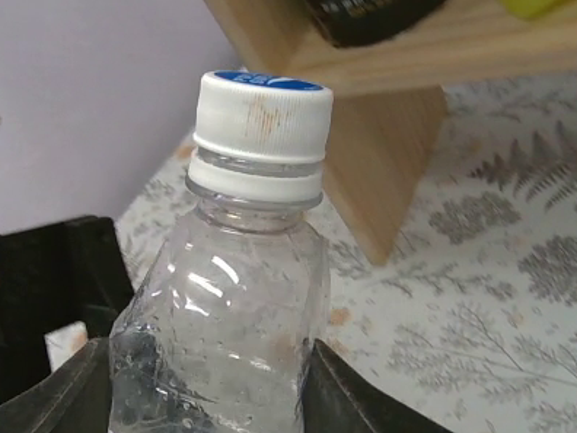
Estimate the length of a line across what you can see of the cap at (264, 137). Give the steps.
True size ≈ 3.0 cm
Opposite edges: (196, 128), (326, 146)
Apparent size = √((326 − 196)² + (146 − 128)²) = 131 px
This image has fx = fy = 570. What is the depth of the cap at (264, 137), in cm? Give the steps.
Distance from the camera = focal length × true size ÷ apparent size = 570 × 3.0 ÷ 131 = 13.1 cm
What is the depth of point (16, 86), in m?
0.709
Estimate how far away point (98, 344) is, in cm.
13.7
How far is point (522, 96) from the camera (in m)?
0.539
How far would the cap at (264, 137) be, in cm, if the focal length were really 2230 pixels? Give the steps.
Distance from the camera = focal length × true size ÷ apparent size = 2230 × 3.0 ÷ 131 = 51.1 cm
